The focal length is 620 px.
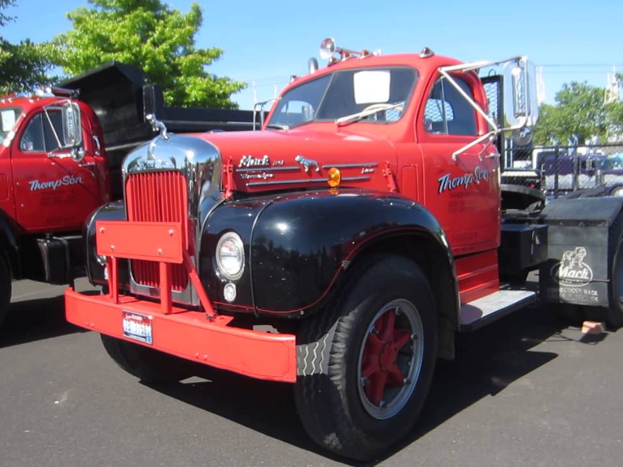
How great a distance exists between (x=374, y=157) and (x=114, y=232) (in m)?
1.64

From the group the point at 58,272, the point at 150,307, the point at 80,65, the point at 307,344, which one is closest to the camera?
the point at 307,344

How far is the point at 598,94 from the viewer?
41398 mm

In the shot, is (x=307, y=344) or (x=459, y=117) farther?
(x=459, y=117)

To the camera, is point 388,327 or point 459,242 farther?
point 459,242

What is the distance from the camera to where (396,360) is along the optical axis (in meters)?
3.38

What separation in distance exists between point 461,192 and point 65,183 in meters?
3.94

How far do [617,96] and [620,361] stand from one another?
38466 mm

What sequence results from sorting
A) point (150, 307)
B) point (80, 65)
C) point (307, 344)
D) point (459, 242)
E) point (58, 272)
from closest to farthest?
point (307, 344) → point (150, 307) → point (459, 242) → point (58, 272) → point (80, 65)

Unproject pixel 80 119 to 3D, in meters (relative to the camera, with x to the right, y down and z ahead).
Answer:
(-2.36, -1.17, 6.19)

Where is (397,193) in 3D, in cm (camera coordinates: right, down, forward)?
(51, -24, 370)

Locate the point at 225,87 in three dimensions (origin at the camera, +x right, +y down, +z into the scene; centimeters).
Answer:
(-223, -379, 1589)

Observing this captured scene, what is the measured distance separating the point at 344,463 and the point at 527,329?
3383 mm

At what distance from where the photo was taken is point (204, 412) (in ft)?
12.6

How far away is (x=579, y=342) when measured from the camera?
5447mm

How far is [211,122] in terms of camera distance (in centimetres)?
733

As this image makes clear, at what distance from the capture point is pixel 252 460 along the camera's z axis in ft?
10.4

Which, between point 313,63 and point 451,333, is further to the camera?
point 313,63

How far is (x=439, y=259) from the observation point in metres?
3.62

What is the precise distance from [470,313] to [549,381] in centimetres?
86

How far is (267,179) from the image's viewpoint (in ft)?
11.0

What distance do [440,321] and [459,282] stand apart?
29.9 inches

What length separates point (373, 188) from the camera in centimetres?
381
